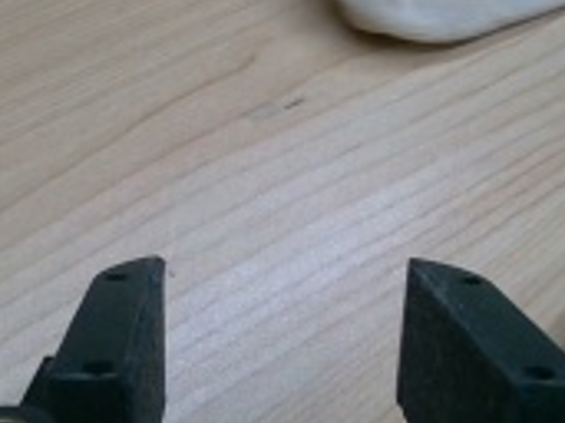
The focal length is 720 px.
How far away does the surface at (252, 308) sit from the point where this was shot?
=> About 16.0 cm.
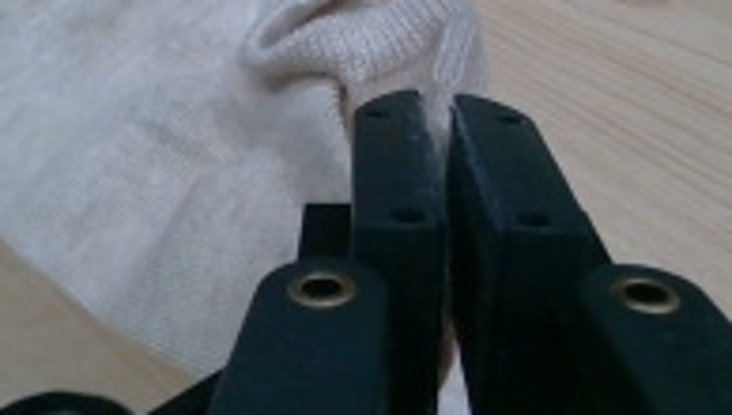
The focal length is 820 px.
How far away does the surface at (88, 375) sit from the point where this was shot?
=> About 17.0 cm.
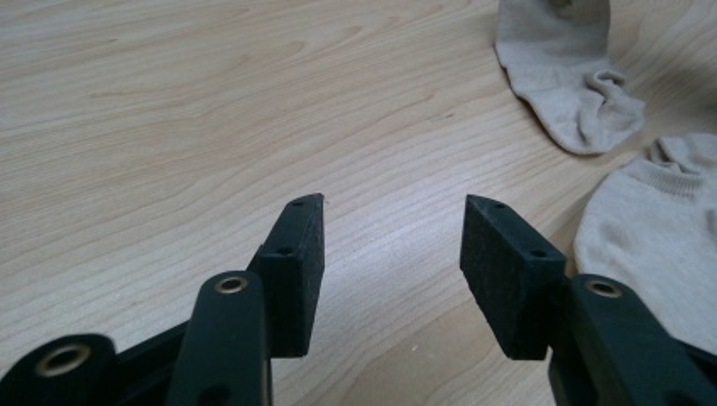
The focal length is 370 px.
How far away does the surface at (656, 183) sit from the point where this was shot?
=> About 20.3 cm.
